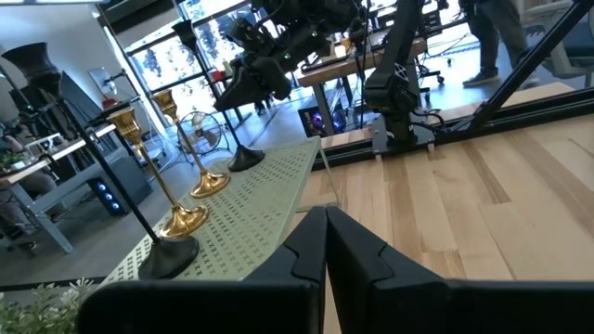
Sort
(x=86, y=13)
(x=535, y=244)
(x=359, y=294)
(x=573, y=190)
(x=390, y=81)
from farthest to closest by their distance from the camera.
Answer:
(x=86, y=13) → (x=390, y=81) → (x=573, y=190) → (x=535, y=244) → (x=359, y=294)

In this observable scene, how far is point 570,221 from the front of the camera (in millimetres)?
378

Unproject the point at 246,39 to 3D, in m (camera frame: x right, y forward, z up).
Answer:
(-0.079, 0.450, 0.196)

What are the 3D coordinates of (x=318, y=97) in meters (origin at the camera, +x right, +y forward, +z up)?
(0.126, 1.921, 0.461)

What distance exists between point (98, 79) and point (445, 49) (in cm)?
435.2

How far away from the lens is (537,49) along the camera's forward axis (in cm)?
53.3

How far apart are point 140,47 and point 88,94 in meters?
1.016

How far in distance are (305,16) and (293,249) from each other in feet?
1.578

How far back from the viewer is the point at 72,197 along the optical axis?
3246 mm

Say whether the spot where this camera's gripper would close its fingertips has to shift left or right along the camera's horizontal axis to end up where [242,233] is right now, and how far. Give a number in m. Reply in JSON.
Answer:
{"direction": "left", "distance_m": 0.075}

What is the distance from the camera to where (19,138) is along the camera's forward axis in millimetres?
3015

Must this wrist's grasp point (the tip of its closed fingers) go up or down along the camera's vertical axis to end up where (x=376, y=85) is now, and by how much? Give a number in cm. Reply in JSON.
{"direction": "up", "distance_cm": 18.8}

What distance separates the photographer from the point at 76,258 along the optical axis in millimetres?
2617

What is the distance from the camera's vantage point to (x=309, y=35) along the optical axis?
486mm

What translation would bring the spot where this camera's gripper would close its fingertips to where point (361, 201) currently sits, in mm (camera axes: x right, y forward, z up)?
(109, 464, -42)

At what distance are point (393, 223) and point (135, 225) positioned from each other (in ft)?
9.576

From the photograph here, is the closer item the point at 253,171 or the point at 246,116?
the point at 253,171

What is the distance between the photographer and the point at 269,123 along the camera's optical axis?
401.2 cm

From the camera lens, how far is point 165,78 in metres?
4.459

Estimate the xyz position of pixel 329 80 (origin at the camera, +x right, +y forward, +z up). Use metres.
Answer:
(0.184, 1.789, 0.535)

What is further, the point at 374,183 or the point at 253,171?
the point at 374,183

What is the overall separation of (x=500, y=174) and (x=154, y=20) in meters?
4.749

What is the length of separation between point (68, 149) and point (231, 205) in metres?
3.356

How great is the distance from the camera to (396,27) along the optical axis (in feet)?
2.020

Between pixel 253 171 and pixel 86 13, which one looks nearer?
pixel 253 171

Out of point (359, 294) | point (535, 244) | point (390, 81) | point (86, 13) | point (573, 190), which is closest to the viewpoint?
point (359, 294)

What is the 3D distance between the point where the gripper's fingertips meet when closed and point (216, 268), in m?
0.232
